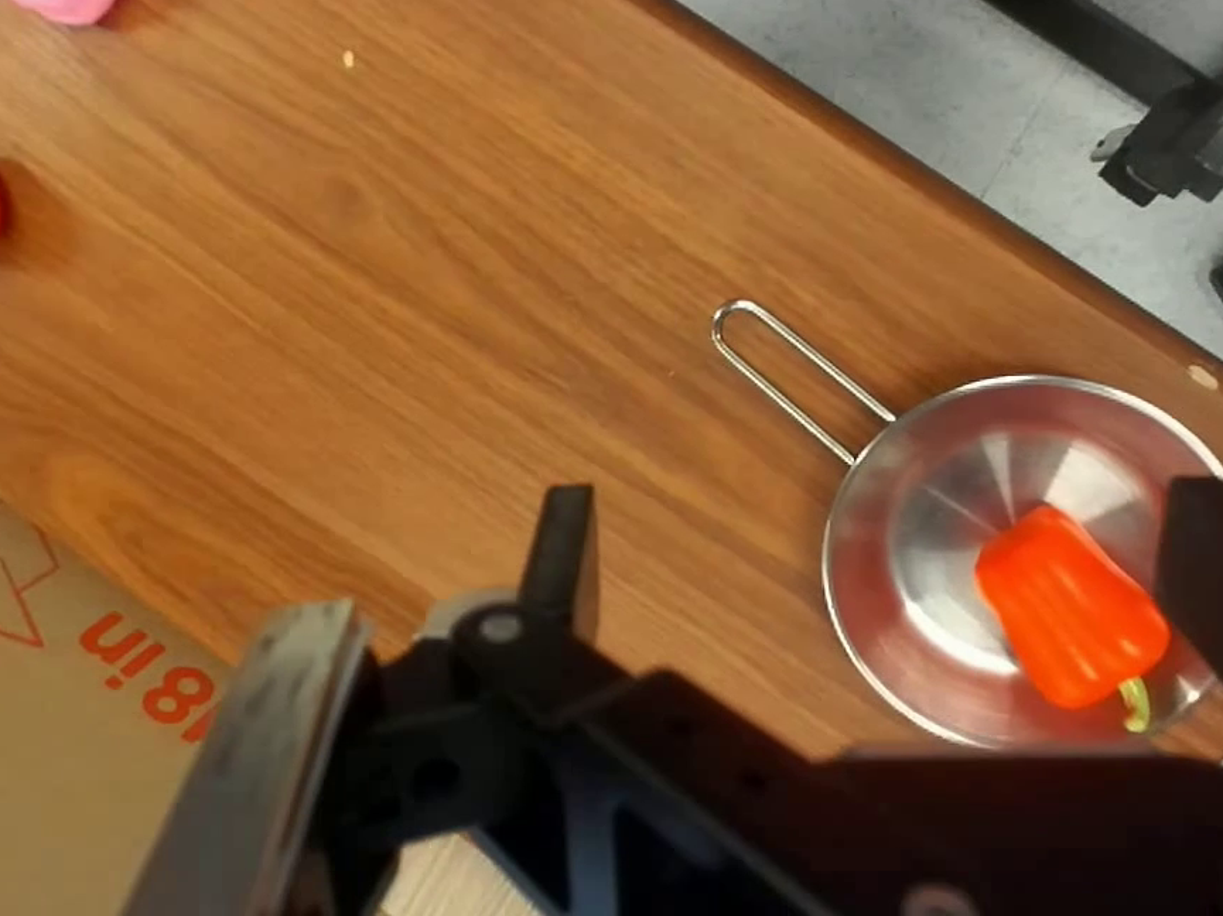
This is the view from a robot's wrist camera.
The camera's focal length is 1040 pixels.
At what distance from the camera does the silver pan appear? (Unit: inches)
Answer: about 14.1 inches
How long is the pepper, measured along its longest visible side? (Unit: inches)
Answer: about 2.8 inches
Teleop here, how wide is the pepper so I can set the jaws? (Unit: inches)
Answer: about 1.8 inches
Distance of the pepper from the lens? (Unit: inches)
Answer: about 13.2 inches
